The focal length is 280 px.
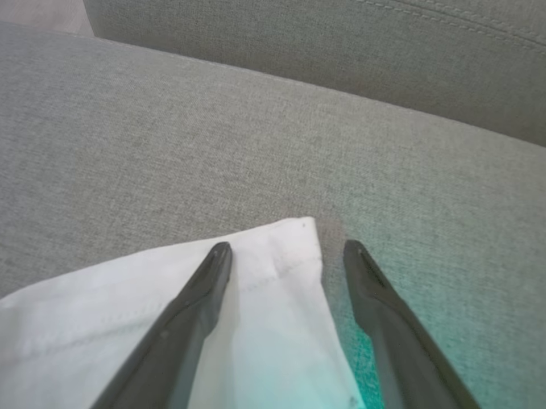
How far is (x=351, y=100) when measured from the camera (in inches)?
5.32

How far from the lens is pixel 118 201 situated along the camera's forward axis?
0.340ft

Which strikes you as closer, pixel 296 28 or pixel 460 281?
pixel 460 281

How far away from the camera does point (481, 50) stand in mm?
189

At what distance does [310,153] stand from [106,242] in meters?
0.083

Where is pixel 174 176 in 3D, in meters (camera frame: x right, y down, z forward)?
(-0.037, -0.011, 0.109)

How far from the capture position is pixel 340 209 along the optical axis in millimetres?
105

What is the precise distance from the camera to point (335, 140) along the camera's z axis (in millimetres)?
121

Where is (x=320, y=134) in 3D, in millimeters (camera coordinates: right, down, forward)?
(20, -30, 123)

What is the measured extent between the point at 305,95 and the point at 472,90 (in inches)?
6.08

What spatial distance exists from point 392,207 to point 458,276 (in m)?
0.034

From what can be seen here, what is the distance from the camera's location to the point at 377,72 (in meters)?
0.217

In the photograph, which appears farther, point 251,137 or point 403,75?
point 403,75

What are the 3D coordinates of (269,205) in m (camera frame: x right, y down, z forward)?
(-0.001, 0.000, 0.105)

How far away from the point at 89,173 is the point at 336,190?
0.095m

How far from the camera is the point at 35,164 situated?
111 mm

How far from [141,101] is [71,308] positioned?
88 millimetres

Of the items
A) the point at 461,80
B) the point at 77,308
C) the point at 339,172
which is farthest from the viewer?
the point at 461,80

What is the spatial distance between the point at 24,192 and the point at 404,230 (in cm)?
14.3

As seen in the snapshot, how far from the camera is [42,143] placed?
11.6cm

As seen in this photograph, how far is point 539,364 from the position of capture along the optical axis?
0.083 metres

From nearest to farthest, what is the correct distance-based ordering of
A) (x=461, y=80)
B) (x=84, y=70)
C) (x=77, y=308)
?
(x=77, y=308) < (x=84, y=70) < (x=461, y=80)
